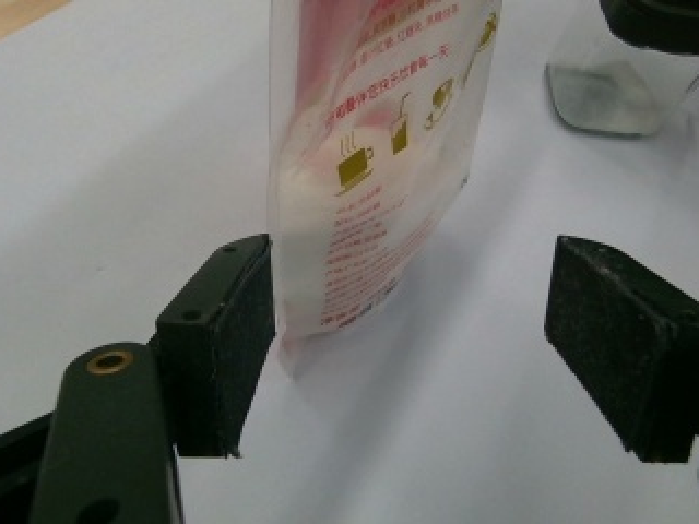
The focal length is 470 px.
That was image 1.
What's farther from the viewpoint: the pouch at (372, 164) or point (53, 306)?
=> I think point (53, 306).
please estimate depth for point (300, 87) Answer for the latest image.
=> Somewhere near 92 millimetres.
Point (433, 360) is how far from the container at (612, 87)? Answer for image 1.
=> Best guess: 247 millimetres.
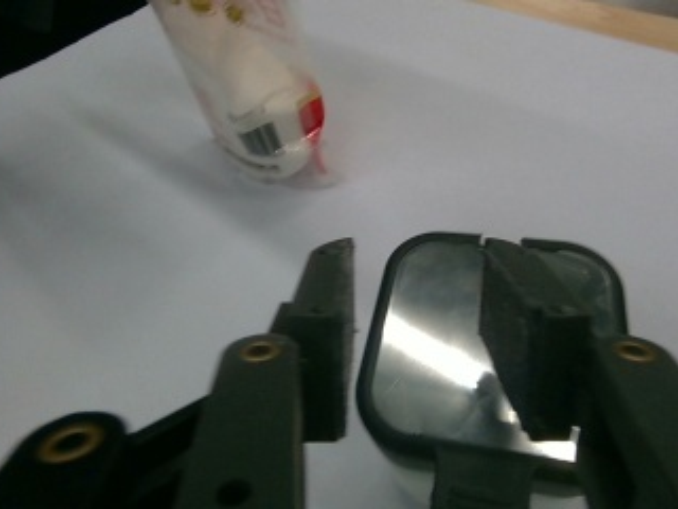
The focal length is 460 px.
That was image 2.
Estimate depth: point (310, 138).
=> The depth is 279 millimetres.
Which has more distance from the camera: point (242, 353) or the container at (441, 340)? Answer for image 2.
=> The container at (441, 340) is the more distant one.
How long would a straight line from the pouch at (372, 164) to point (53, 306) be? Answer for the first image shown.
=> About 172 millimetres apart.
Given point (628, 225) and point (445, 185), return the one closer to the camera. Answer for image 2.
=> Point (628, 225) is closer to the camera.
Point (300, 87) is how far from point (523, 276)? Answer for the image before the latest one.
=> roughly 188 millimetres
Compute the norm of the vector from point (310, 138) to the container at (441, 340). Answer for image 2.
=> roughly 180 millimetres
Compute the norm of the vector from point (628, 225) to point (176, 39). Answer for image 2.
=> Best guess: 265 millimetres.
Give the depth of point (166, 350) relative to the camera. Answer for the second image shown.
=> Roughly 253 millimetres from the viewpoint.
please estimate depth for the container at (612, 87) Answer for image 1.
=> Somewhere near 324 millimetres.
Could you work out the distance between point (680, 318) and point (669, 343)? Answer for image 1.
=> About 5 millimetres.
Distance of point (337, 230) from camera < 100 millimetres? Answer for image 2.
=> no
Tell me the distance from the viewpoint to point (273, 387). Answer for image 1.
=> I'd say 204 millimetres.
